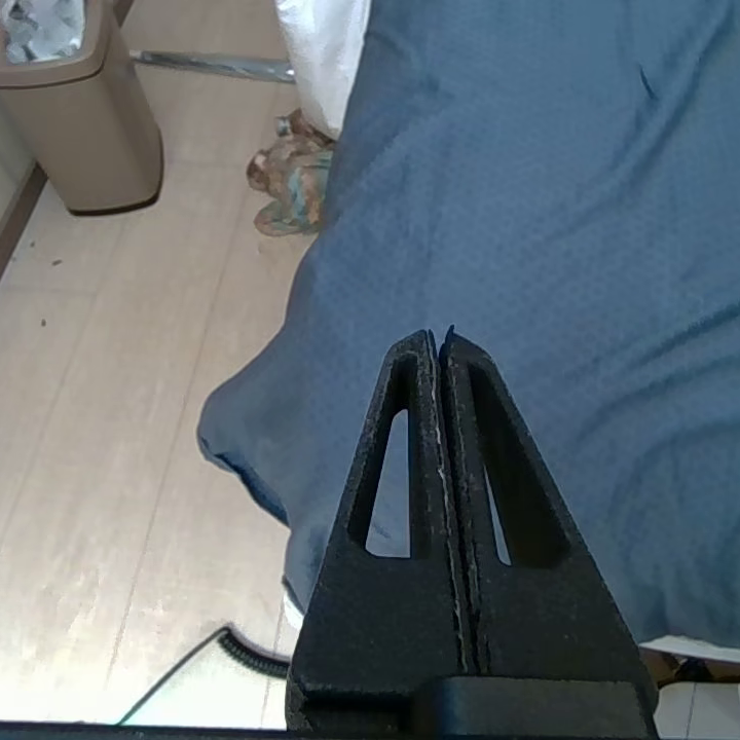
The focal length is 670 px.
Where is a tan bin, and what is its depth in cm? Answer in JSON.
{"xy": [76, 104], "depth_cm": 111.9}
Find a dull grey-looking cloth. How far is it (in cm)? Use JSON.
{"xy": [689, 191], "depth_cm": 40.8}
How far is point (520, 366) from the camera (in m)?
0.363
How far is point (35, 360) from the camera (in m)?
1.233
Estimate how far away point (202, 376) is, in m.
1.202
